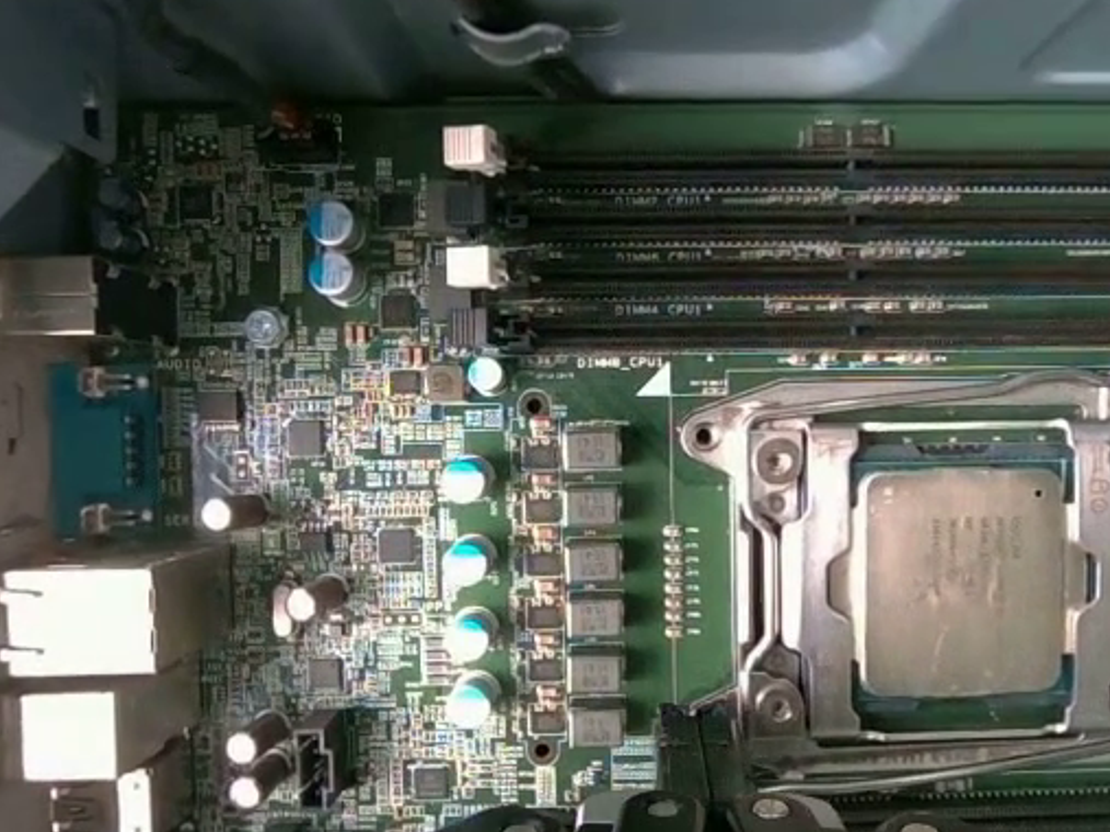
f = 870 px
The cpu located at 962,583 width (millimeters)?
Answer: 41 mm
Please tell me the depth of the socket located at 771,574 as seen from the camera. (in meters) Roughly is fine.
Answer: 0.16 m
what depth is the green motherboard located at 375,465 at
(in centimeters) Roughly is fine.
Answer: 17 cm
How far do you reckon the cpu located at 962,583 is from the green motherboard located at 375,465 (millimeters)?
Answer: 114 mm
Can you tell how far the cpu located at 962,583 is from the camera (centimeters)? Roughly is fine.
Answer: 16 cm
